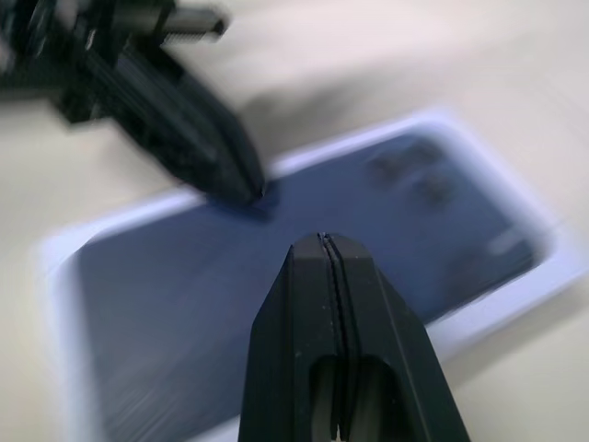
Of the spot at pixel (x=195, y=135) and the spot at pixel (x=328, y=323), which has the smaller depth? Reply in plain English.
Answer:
That would be the spot at pixel (x=328, y=323).
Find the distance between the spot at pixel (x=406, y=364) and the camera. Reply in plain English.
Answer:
58 mm.
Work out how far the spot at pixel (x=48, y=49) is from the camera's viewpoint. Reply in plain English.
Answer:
The camera is 120 mm from the spot at pixel (x=48, y=49).
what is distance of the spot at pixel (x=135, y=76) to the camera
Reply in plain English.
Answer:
The camera is 129 mm from the spot at pixel (x=135, y=76).
